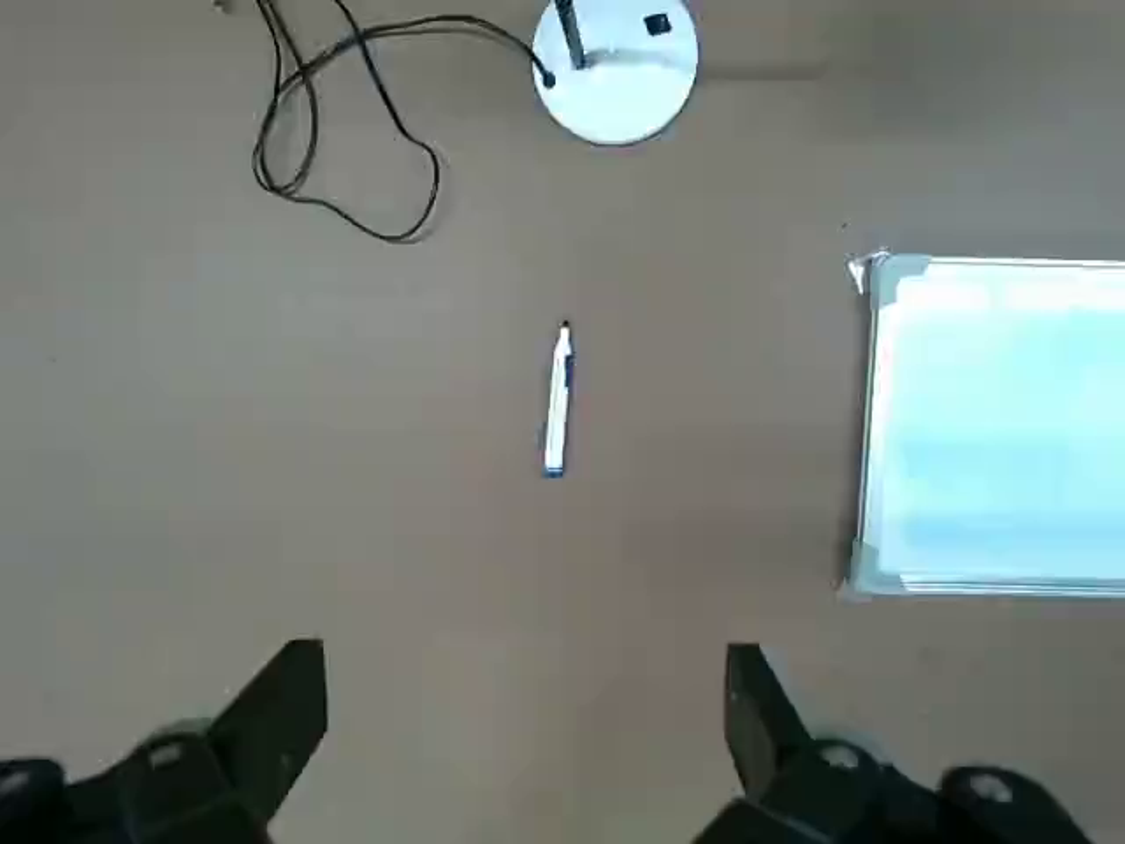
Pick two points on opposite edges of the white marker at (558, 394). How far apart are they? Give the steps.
Actual span ≈ 13.5 cm
Endpoints: (551, 475), (566, 323)
Apparent span = √((566 − 551)² + (475 − 323)²) = 153 px
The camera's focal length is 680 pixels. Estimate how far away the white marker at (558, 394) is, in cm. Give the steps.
Distance = focal length × actual span / apparent span = 680 × 13.5 / 153 = 60.0 cm
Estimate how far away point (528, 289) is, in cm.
59.9
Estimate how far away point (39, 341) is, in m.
0.616
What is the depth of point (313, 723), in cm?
13.5
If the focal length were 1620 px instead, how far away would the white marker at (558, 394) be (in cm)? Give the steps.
Distance = focal length × actual span / apparent span = 1620 × 13.5 / 153 = 142.9 cm
